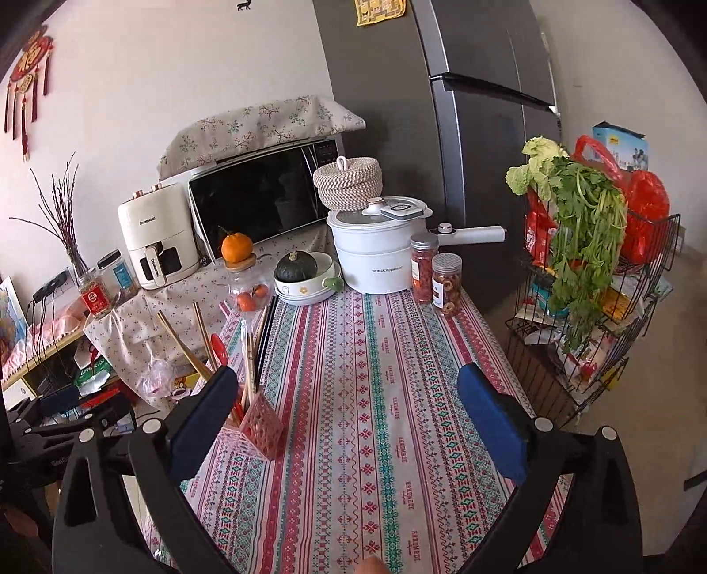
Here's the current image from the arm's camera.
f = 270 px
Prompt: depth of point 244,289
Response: 25.7 inches.

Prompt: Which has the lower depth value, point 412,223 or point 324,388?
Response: Point 324,388.

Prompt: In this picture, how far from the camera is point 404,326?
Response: 20.7 inches.

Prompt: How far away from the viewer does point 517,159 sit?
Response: 27.6 inches.

